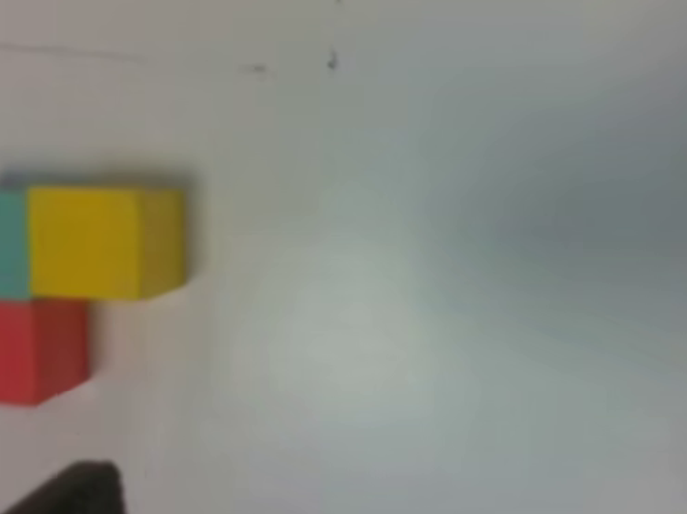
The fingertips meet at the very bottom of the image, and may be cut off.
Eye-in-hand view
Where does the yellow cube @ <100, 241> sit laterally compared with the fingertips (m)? Looks like 0.103 metres left.
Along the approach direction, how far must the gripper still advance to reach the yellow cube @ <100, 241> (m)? 0.173 metres.
